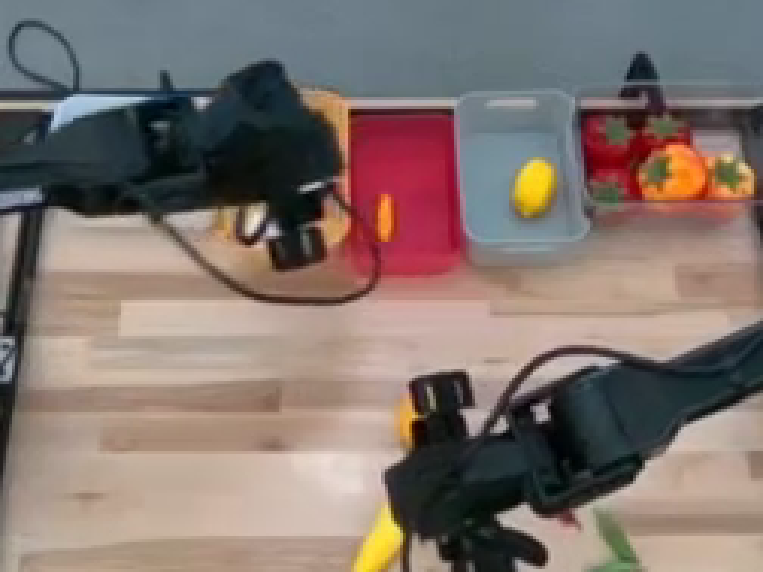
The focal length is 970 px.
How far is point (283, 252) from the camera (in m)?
0.851
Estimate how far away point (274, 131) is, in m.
0.715
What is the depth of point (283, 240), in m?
0.850
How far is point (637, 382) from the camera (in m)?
0.648
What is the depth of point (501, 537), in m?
0.791
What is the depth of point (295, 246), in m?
0.843
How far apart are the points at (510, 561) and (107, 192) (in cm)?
42.6
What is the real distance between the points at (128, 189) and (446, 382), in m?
0.298
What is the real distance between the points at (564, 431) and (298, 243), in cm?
29.9
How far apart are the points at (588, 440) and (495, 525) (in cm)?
18.6
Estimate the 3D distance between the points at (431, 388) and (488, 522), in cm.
11.9
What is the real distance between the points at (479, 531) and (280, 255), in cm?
28.9
